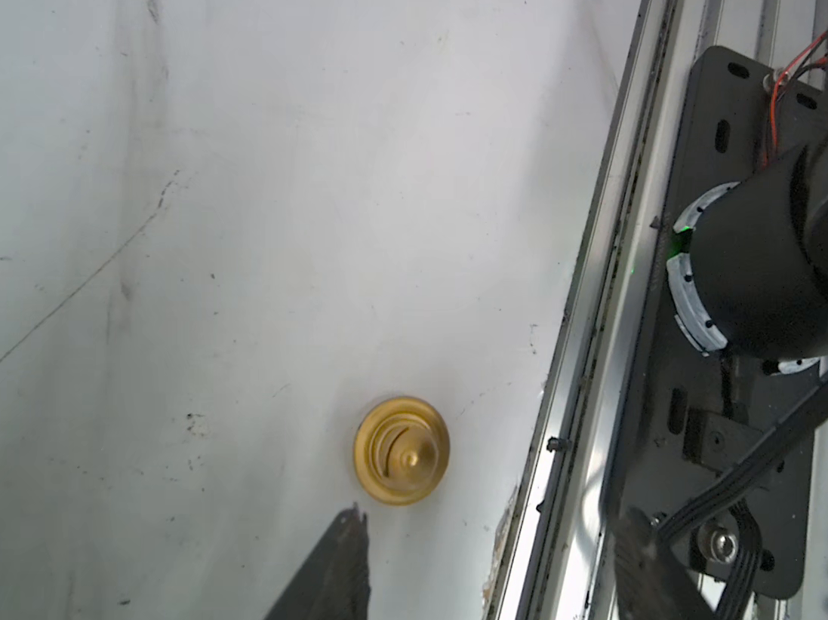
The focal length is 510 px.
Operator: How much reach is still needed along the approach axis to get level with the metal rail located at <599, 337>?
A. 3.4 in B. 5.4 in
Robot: A
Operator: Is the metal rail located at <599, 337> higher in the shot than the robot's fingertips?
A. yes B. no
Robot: A
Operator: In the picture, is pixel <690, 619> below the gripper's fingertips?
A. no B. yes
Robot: B
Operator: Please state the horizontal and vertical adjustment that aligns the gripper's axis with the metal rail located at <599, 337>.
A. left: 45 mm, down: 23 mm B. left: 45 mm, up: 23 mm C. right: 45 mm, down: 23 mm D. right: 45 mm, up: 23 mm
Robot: C
